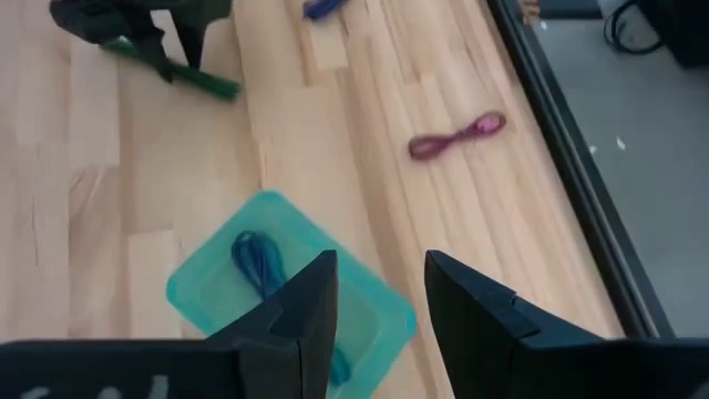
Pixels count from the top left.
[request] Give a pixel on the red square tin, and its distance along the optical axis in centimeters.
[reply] Not found.
